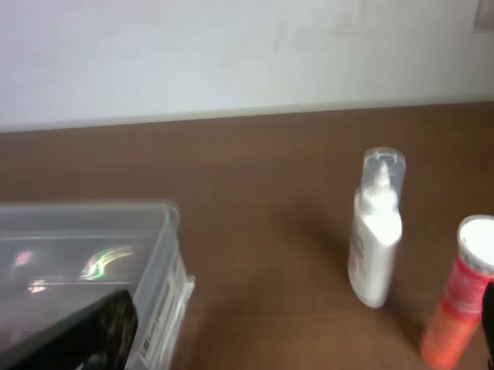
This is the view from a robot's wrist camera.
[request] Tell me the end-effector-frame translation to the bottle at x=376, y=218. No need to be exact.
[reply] In the tool frame, the offset from the fingertips to the bottle at x=376, y=218 is 0.06 m to the right, 0.06 m down and 0.15 m forward.
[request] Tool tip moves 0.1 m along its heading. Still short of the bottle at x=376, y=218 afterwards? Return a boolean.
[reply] true
